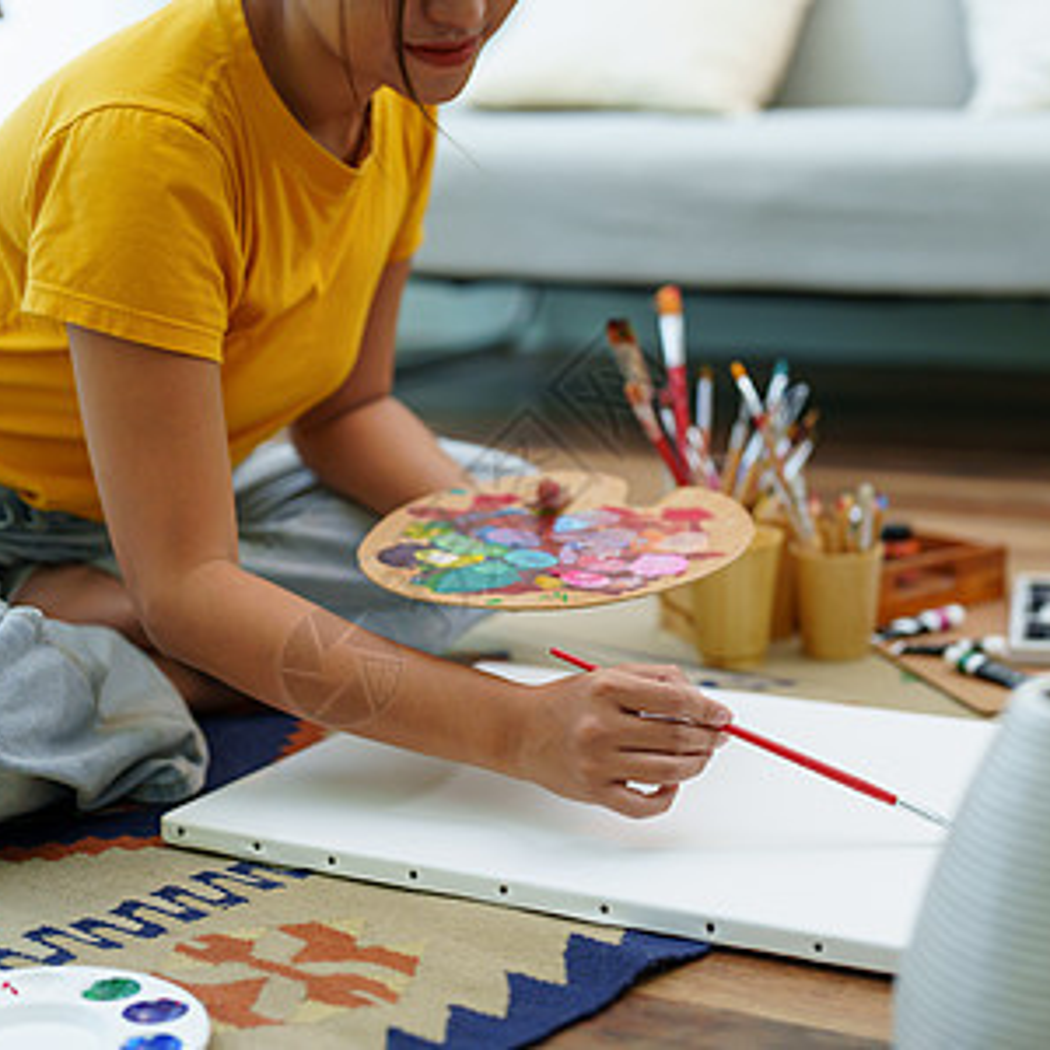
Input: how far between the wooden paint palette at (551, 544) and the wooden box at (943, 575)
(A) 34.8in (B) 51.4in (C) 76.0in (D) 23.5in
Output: (D) 23.5in
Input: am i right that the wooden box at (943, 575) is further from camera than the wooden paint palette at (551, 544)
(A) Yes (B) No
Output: (A) Yes
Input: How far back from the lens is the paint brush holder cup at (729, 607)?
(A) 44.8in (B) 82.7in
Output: (B) 82.7in
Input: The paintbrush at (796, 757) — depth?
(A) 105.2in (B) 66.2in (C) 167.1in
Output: (B) 66.2in
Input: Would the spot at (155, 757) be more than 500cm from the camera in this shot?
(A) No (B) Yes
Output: (A) No
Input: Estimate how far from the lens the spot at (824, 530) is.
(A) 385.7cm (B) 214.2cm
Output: (B) 214.2cm
